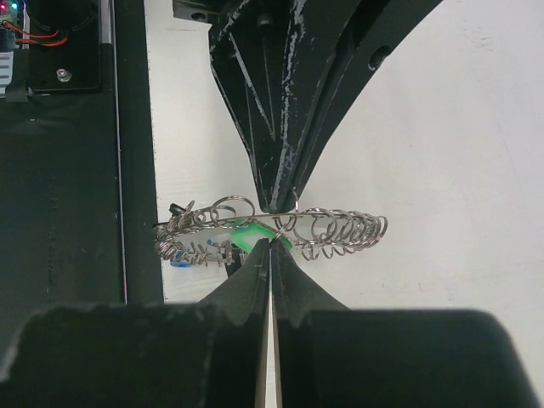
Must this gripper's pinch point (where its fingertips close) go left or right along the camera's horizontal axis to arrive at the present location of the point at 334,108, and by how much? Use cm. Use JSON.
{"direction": "right", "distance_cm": 2.5}

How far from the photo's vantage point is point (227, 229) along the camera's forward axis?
0.575 feet

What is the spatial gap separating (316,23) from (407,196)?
1.066ft

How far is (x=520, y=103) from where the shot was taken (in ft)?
1.500

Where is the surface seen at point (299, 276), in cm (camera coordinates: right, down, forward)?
(0.8, 2.0, 9.9)

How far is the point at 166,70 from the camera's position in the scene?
387 mm

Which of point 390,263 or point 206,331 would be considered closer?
point 206,331

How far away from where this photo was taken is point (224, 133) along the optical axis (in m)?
0.374

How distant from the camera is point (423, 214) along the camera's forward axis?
0.386 metres

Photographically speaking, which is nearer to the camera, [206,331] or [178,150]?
[206,331]

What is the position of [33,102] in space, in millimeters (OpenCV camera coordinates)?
(-250, -111, 343)

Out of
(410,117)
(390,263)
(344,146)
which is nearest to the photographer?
(390,263)

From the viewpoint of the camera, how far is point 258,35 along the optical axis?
0.441 ft

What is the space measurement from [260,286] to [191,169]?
0.286m

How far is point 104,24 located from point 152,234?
0.847 feet

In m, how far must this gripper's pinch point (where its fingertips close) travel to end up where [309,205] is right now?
0.221

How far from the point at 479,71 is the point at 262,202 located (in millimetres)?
462

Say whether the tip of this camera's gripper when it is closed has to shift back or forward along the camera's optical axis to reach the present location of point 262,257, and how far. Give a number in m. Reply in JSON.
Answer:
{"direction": "back", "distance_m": 0.032}

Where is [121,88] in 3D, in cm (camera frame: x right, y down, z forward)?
(-17.2, -13.5, 37.2)

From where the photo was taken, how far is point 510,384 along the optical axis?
29 millimetres

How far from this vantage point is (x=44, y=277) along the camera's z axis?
0.302 m

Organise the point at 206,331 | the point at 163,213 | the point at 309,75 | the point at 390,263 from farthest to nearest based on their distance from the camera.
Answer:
the point at 390,263 > the point at 163,213 > the point at 309,75 > the point at 206,331

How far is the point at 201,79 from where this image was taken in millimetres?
389

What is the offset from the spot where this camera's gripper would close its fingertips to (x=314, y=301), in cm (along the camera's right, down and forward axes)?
(1.2, 0.5, -6.9)

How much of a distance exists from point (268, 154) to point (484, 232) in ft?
1.177

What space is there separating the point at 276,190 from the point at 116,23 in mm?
376

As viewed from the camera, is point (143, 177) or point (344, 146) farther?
point (344, 146)
